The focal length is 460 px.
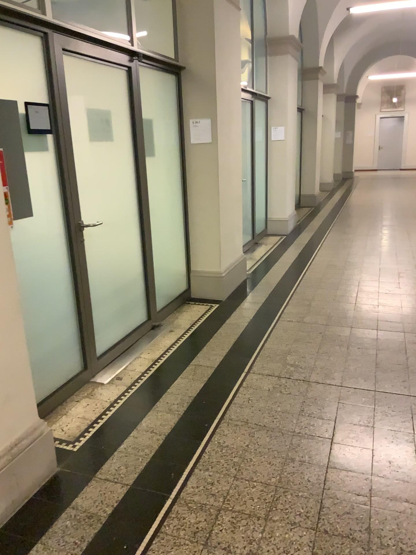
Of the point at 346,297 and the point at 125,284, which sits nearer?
the point at 125,284

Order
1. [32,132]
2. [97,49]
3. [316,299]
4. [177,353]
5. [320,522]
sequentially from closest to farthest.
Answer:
[320,522]
[32,132]
[97,49]
[177,353]
[316,299]

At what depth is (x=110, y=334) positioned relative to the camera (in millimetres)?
3426

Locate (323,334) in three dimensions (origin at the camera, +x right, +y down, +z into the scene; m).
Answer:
(0.93, 0.50, 3.72)

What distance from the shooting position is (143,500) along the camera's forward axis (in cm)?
204

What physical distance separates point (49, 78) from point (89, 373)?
1.86 meters

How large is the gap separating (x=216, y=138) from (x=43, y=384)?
2.67 metres

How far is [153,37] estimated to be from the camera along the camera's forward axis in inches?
169

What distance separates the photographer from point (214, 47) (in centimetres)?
410

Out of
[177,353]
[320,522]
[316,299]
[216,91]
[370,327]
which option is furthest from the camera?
[316,299]

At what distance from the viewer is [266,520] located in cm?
191

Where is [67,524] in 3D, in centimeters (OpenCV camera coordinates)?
(-58, 105, 192)

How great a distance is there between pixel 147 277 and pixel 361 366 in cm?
182

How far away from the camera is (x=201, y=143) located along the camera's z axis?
4312mm

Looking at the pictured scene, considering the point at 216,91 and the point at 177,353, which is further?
the point at 216,91

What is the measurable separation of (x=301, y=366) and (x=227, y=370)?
1.68 ft

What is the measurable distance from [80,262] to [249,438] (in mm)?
1487

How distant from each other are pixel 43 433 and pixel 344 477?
4.68 feet

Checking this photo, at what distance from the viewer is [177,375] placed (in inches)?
124

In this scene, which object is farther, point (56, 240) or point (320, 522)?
point (56, 240)

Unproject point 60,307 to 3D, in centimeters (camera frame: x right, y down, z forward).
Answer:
(-90, 22, 283)

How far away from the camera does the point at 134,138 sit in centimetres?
354

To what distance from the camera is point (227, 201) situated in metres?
4.57
